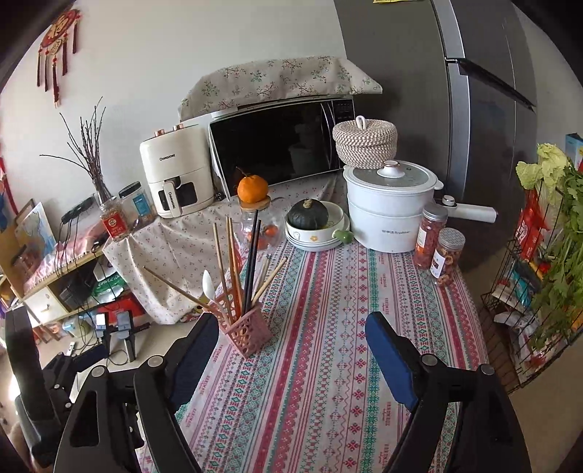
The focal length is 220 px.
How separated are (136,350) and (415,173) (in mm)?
1185

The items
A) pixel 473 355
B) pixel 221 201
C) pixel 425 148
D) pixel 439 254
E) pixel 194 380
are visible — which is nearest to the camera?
pixel 194 380

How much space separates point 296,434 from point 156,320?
79.7cm

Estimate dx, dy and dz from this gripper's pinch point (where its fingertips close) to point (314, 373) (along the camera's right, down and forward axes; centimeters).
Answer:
(3.3, 15.4, 20.0)

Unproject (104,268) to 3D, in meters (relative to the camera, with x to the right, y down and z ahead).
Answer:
(-0.828, 0.056, 0.729)

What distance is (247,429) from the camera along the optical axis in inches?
10.30

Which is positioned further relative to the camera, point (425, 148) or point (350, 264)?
point (425, 148)

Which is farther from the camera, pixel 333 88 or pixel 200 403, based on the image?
pixel 333 88

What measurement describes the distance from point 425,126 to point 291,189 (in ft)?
1.621

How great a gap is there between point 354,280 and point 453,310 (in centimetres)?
22.7

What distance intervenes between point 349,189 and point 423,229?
197 mm

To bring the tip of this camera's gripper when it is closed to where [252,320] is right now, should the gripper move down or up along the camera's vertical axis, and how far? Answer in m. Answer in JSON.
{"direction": "down", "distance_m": 0.067}

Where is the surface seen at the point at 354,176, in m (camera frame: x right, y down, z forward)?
(0.142, -0.184, 0.481)

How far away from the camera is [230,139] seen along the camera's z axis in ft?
1.789

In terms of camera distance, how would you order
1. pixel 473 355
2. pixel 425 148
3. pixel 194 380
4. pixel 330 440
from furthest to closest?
pixel 425 148
pixel 473 355
pixel 330 440
pixel 194 380

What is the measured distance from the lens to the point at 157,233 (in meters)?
0.669

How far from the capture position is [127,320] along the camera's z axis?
0.720m

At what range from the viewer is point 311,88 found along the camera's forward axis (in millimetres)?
498

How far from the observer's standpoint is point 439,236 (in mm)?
369

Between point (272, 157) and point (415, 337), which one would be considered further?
point (272, 157)

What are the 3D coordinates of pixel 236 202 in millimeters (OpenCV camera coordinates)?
(-185, -177, 708)

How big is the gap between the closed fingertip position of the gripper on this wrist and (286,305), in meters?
0.330

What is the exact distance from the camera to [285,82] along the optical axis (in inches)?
18.75

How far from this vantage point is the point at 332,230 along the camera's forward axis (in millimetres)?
521

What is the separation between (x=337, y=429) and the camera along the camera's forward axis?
246 mm

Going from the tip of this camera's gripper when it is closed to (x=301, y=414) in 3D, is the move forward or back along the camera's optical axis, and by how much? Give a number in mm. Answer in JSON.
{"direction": "forward", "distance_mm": 145}

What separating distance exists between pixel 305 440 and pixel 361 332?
211 mm
